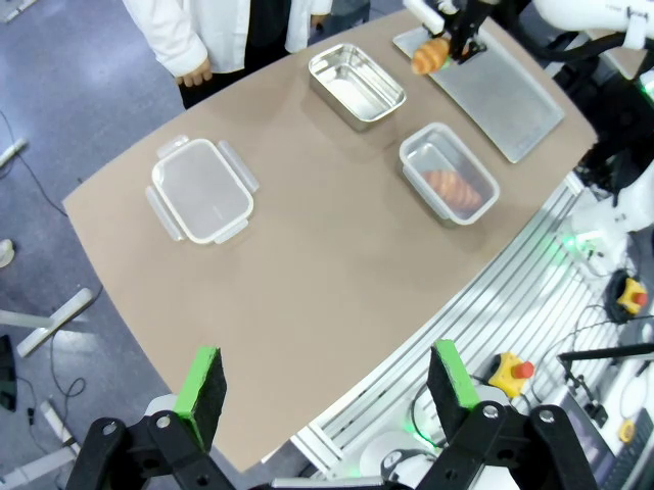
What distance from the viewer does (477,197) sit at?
672 mm

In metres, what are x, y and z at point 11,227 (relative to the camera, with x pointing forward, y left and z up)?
(1.326, 1.525, 0.114)

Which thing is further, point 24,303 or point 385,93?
point 24,303

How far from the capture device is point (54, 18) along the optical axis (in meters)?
1.63

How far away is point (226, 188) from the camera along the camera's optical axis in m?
0.63

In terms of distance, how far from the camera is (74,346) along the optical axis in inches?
49.90

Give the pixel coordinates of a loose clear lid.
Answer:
(201, 191)

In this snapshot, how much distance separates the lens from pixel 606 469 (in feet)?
1.99

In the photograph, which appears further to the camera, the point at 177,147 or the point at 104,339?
the point at 104,339

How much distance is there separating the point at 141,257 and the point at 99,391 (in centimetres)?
106.1

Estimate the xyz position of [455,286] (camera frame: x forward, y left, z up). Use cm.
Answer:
(64.9, -23.5, -6.6)

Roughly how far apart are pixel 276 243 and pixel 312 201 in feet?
0.33

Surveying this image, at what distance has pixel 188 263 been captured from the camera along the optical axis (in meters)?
0.59

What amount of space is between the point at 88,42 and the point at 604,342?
2778 mm

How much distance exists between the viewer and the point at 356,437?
691 mm

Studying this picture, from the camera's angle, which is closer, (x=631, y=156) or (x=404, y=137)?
(x=404, y=137)

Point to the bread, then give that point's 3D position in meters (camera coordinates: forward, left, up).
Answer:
[430,54], at (0.550, -0.176, 0.331)

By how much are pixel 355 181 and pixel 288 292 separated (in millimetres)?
237

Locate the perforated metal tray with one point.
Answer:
[491,87]

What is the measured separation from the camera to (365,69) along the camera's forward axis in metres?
0.71

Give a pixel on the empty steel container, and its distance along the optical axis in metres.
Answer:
[357, 85], 0.729 metres
